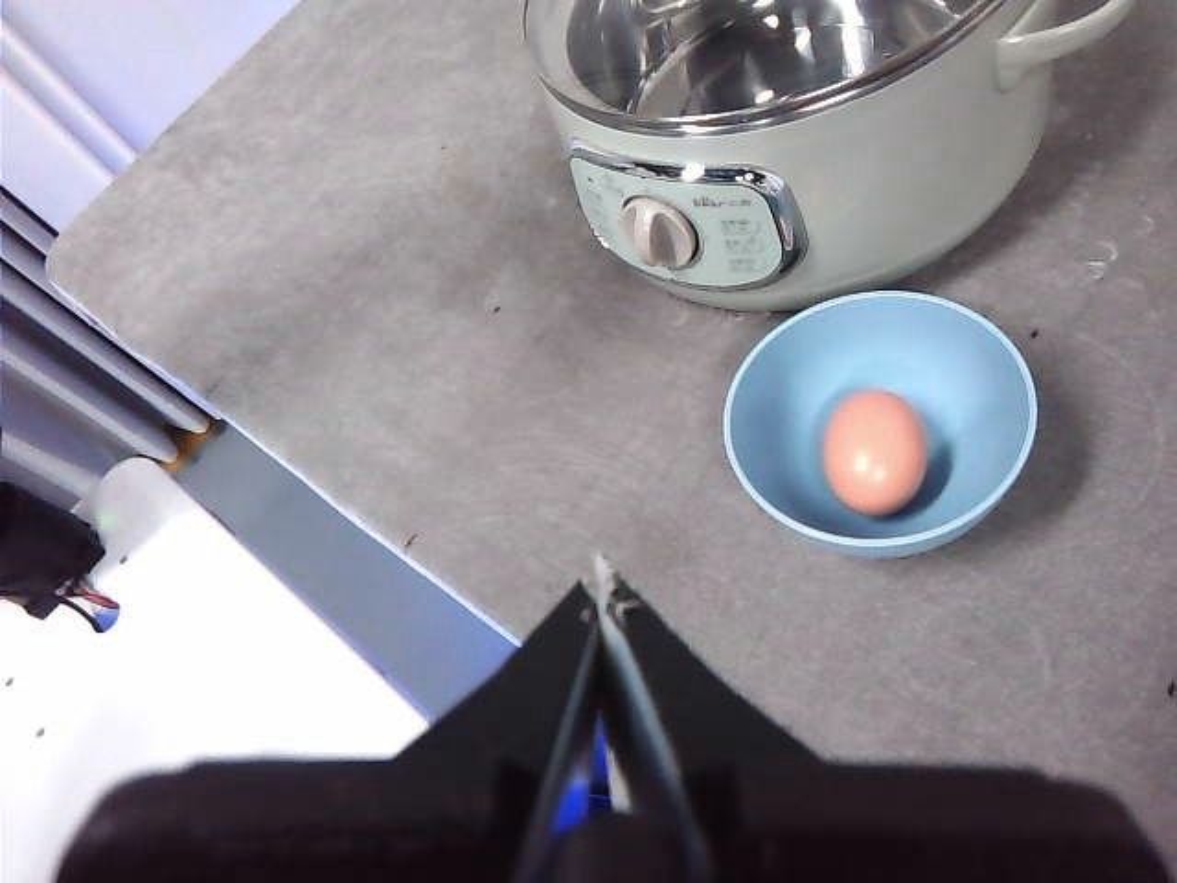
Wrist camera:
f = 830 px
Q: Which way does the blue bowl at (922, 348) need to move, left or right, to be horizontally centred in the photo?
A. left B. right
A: A.
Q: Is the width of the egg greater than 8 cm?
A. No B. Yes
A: A.
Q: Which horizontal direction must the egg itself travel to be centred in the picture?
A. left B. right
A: A.
